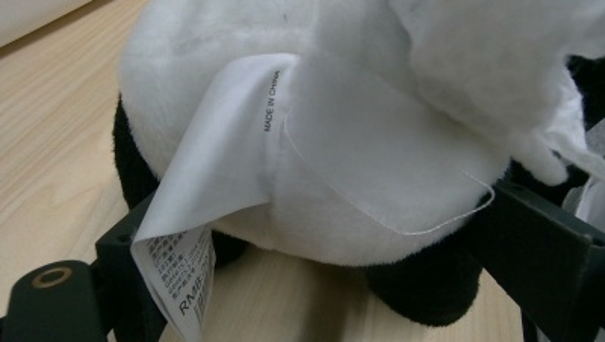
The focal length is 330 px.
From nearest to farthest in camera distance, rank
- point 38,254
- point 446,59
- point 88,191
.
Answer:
point 446,59
point 38,254
point 88,191

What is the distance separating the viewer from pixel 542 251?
0.230 ft

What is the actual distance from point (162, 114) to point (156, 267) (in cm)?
3.7

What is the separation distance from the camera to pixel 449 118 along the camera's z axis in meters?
0.065

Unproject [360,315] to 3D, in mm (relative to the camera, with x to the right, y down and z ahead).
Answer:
(29, 71, 160)

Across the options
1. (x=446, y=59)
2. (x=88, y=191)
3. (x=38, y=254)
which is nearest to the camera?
(x=446, y=59)

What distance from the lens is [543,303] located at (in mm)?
71

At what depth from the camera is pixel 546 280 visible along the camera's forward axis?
70mm

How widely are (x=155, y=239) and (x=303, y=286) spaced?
11.1 centimetres

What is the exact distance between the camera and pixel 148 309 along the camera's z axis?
6.9 cm

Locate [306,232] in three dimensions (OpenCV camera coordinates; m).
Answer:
(0.001, 0.015, 0.082)

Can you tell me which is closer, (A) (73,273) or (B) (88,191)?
(A) (73,273)

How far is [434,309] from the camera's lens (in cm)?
13.5

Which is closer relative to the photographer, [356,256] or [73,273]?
[73,273]

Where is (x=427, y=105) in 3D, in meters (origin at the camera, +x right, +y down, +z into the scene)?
(0.024, -0.013, 0.063)

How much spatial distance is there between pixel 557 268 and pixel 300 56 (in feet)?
0.224

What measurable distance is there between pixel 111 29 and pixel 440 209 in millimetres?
263

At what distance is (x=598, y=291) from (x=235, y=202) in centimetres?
7.4

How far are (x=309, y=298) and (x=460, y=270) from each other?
76 millimetres

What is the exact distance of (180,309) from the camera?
0.251 feet

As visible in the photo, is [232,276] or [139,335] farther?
[232,276]

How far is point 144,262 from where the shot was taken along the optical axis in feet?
0.211

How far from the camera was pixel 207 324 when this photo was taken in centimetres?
14.7
